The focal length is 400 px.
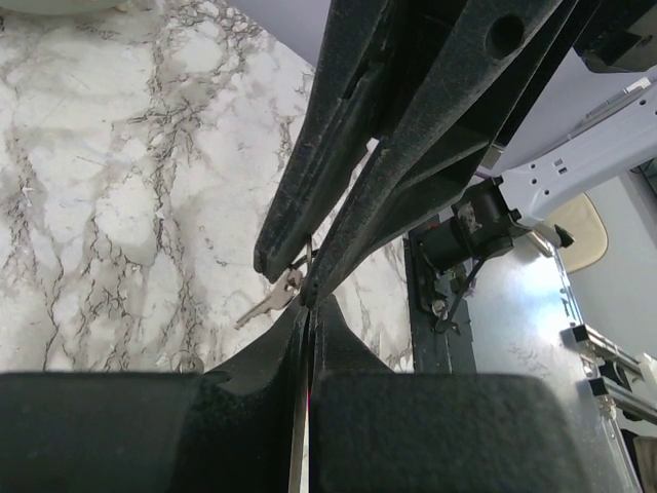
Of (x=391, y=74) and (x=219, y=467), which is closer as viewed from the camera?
(x=219, y=467)

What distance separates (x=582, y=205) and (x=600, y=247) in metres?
0.170

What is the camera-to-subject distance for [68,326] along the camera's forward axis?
0.845 feet

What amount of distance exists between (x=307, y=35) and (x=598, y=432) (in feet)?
2.698

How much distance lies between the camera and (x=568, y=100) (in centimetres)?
67.7

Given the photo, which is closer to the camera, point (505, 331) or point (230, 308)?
point (230, 308)

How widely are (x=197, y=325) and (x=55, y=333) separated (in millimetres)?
94

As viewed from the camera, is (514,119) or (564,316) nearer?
(514,119)

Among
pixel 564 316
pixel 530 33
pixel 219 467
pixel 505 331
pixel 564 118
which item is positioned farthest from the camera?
pixel 564 316

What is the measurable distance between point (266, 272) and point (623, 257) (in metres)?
2.269

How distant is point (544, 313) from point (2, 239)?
0.817 metres

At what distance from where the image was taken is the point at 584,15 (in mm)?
116

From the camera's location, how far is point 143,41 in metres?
0.411

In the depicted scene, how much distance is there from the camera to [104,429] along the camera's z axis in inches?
1.22

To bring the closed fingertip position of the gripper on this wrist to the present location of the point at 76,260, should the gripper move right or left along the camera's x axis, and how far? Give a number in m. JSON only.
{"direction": "left", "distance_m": 0.171}

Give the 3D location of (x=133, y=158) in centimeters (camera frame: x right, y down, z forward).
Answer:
(-17.1, -8.0, 34.4)

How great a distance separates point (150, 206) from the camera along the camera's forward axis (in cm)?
33.4

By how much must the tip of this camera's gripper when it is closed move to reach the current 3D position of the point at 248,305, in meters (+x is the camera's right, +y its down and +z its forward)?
(-0.066, 0.029, 0.205)

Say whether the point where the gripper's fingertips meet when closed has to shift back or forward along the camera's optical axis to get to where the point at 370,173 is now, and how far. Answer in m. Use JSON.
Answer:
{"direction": "back", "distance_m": 0.049}

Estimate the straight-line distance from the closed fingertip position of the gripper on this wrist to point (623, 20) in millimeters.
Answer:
187

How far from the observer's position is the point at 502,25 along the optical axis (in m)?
0.090

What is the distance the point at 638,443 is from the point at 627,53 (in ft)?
3.225

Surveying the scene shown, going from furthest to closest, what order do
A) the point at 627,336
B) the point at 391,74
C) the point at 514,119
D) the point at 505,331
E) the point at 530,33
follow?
the point at 627,336
the point at 505,331
the point at 514,119
the point at 391,74
the point at 530,33

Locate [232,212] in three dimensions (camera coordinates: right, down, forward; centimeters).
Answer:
(-9.6, -3.8, 38.9)

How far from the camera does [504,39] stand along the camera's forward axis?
91 mm

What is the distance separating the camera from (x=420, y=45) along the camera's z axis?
0.351ft

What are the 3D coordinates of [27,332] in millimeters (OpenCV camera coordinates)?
(-186, 49, 242)
